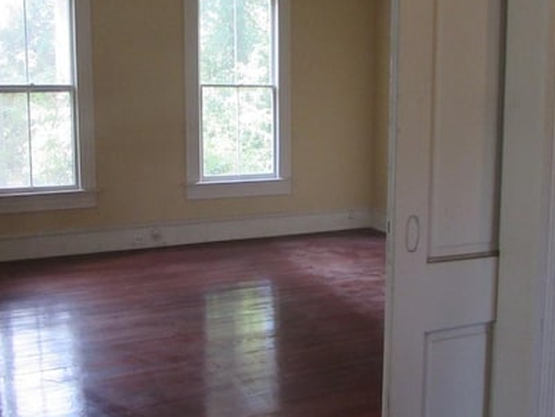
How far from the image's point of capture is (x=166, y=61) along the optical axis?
5223 mm

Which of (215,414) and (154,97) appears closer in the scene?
(215,414)

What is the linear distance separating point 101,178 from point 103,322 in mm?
1845

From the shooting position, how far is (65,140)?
500 cm

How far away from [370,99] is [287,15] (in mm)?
1278

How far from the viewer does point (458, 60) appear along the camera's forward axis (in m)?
1.65

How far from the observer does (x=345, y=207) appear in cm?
625

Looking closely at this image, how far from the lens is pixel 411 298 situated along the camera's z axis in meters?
1.70

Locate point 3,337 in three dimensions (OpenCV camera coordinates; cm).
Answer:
(-161, 75, 344)

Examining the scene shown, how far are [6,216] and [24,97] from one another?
1020mm

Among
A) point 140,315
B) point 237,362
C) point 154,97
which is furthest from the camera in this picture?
point 154,97

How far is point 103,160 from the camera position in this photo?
5.13 meters

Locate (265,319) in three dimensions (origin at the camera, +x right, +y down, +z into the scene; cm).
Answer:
(-8, 70, 376)

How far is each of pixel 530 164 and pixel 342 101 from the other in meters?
4.48

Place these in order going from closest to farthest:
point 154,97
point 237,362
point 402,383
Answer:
point 402,383 < point 237,362 < point 154,97

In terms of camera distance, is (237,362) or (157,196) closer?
(237,362)

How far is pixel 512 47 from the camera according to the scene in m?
1.67

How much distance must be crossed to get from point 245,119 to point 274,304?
7.35 feet

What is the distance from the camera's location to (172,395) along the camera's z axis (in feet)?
9.09

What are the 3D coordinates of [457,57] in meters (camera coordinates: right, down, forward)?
(0.51, -0.43, 1.65)

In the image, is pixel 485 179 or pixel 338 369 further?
pixel 338 369

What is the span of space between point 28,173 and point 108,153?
2.26 ft

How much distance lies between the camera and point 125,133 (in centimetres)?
519
